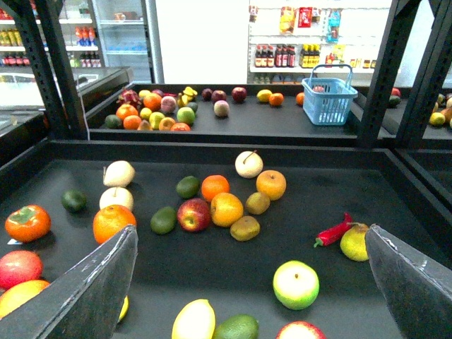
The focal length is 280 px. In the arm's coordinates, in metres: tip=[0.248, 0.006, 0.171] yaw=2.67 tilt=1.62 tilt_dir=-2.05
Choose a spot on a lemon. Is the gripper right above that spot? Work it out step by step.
Lemon: at (194, 318)
Spot straight below the gripper: below the picture
Error right in the picture ~ -0.067 m
Error up in the picture ~ 0.211 m
Picture right, in the arm's axes = (cos(yaw), sin(yaw)) = (cos(2.67), sin(2.67)) = (-0.891, 0.454)
Picture up, in the arm's axes = (-sin(yaw), cos(yaw)) = (-0.454, -0.891)
Move = error right * picture right + error up * picture up = -0.067 * (-0.891, 0.454) + 0.211 * (-0.454, -0.891) = (-0.036, -0.218) m
Goal = tip + move = (0.248, 0.006) + (-0.036, -0.218) = (0.212, -0.212) m
Distance to move = sqrt((-0.036)**2 + (-0.218)**2) = 0.221 m
Lined up (within 0.02 m)? 0.221 >= 0.02, so no
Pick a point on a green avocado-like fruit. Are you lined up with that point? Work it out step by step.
Green avocado-like fruit: at (239, 328)
Spot straight below the gripper: below the picture
Error right in the picture ~ 0.005 m
Error up in the picture ~ 0.202 m
Picture right, in the arm's axes = (cos(yaw), sin(yaw)) = (cos(2.67), sin(2.67)) = (-0.891, 0.454)
Picture up, in the arm's axes = (-sin(yaw), cos(yaw)) = (-0.454, -0.891)
Move = error right * picture right + error up * picture up = 0.005 * (-0.891, 0.454) + 0.202 * (-0.454, -0.891) = (-0.096, -0.178) m
Goal = tip + move = (0.248, 0.006) + (-0.096, -0.178) = (0.152, -0.172) m
Distance to move = sqrt((-0.096)**2 + (-0.178)**2) = 0.202 m
Lined up (within 0.02 m)? 0.202 >= 0.02, so no
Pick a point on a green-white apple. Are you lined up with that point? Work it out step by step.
Green-white apple: at (296, 284)
Spot straight below the gripper: below the picture
Error right in the picture ~ 0.108 m
Error up in the picture ~ 0.273 m
Picture right, in the arm's axes = (cos(yaw), sin(yaw)) = (cos(2.67), sin(2.67)) = (-0.891, 0.454)
Picture up, in the arm's axes = (-sin(yaw), cos(yaw)) = (-0.454, -0.891)
Move = error right * picture right + error up * picture up = 0.108 * (-0.891, 0.454) + 0.273 * (-0.454, -0.891) = (-0.220, -0.194) m
Goal = tip + move = (0.248, 0.006) + (-0.220, -0.194) = (0.028, -0.188) m
Distance to move = sqrt((-0.220)**2 + (-0.194)**2) = 0.293 m
Lined up (within 0.02 m)? 0.293 >= 0.02, so no
